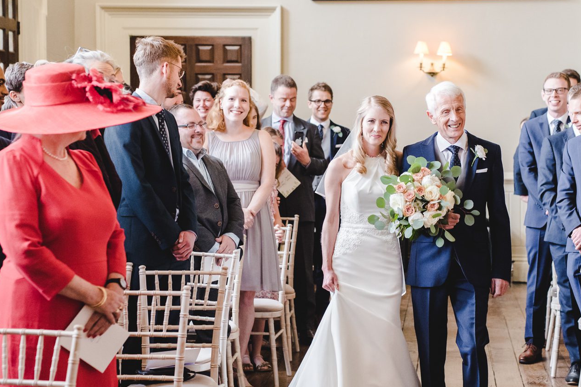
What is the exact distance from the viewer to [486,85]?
8075 mm

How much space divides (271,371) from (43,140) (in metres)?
3.13

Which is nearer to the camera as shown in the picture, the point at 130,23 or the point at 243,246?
the point at 243,246

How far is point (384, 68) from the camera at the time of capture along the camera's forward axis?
8.21 m

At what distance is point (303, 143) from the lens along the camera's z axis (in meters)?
6.28

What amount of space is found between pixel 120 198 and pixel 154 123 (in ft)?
1.59

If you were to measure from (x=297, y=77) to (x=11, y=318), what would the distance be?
6.13 meters

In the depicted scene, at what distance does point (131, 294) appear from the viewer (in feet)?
9.46

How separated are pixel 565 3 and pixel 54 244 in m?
6.73

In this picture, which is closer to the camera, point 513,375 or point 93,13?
point 513,375

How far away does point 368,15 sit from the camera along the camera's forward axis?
819 centimetres

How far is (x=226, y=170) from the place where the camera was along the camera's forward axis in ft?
16.6

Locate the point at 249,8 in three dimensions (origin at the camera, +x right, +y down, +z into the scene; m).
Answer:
(-0.42, -1.89, 8.30)

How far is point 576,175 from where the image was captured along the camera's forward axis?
4.30 metres

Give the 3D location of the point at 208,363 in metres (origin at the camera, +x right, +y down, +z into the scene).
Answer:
(-0.34, 0.72, 3.48)

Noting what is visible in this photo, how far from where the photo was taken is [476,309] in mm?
3594

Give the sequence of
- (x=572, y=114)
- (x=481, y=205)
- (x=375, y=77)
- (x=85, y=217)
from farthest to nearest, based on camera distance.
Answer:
1. (x=375, y=77)
2. (x=572, y=114)
3. (x=481, y=205)
4. (x=85, y=217)

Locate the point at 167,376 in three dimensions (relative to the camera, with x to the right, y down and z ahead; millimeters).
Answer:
(-432, 644, 2905)

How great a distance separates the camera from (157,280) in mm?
3397

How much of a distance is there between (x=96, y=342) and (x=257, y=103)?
3153 mm

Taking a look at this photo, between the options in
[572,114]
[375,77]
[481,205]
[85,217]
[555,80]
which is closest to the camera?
[85,217]

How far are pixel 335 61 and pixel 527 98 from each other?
6.49ft

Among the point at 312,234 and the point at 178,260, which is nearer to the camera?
the point at 178,260
